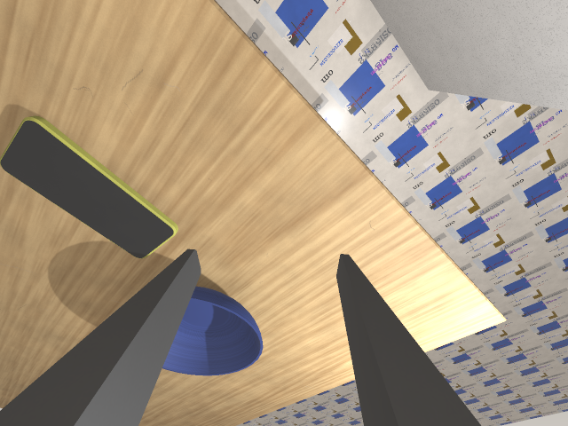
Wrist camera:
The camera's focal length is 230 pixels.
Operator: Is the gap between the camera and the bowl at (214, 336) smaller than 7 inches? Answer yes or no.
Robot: no
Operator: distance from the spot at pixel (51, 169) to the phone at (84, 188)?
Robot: 1.1 inches
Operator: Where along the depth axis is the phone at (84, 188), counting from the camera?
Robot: 7.9 inches
